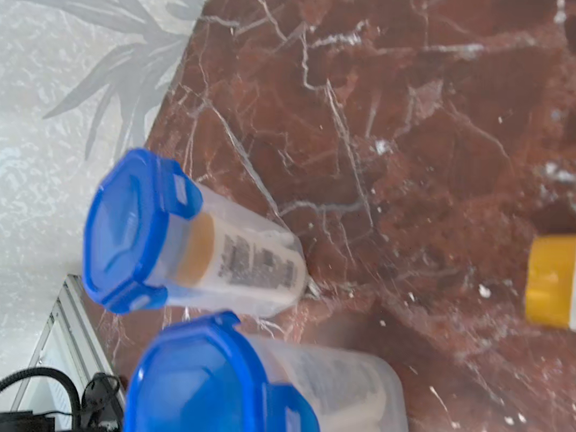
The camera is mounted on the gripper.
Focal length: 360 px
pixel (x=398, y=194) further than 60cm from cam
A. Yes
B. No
B
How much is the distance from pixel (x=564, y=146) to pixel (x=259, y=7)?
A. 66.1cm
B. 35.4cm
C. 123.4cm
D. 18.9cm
B
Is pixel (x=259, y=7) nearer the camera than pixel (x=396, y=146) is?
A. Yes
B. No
B
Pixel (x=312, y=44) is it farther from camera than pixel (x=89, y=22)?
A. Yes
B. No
B
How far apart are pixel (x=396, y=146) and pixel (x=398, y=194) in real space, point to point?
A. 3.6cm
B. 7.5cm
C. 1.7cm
A
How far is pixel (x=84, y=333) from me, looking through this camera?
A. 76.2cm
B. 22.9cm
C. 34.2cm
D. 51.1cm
D
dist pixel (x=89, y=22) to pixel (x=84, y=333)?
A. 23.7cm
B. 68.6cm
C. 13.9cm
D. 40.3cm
D
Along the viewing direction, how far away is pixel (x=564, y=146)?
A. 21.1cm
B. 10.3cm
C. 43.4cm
A
